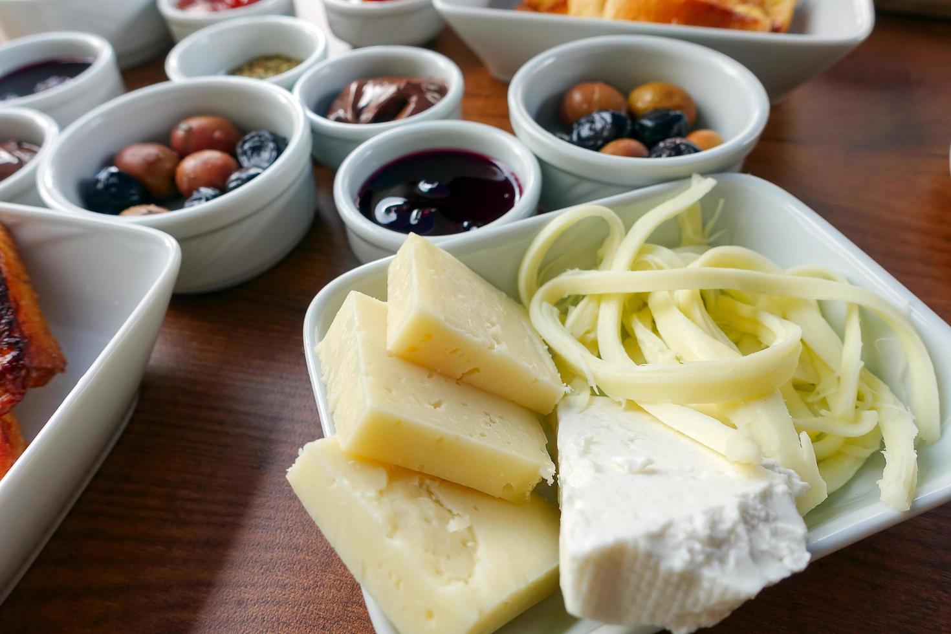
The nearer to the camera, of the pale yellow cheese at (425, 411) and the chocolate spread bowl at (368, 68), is the pale yellow cheese.
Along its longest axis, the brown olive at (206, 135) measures 1 inch.
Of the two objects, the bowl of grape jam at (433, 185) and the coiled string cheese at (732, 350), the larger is the coiled string cheese.
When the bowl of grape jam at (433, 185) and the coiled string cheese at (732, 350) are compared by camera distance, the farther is the bowl of grape jam.
